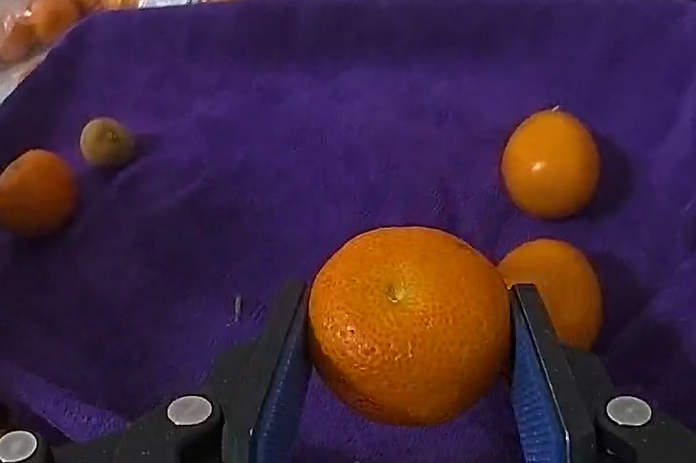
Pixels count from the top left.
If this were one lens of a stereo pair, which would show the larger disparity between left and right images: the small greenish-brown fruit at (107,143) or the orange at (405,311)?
the orange
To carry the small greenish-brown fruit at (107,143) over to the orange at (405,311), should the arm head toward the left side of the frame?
no
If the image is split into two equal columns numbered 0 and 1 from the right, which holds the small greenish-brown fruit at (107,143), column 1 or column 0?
column 1
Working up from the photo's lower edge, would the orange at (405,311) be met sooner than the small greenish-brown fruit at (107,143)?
yes
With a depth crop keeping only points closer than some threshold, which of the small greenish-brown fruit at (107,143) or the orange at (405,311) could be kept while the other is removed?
the orange
